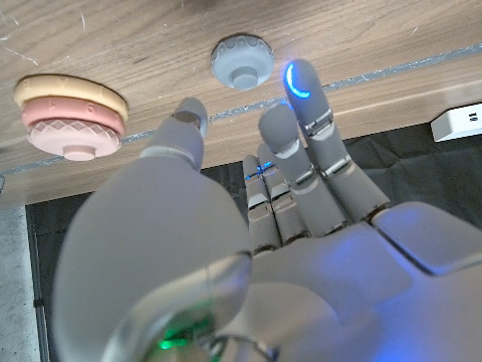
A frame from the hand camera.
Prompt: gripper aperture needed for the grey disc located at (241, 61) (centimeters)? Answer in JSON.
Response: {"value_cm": 5.7}

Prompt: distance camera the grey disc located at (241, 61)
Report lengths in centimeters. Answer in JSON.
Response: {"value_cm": 20.0}

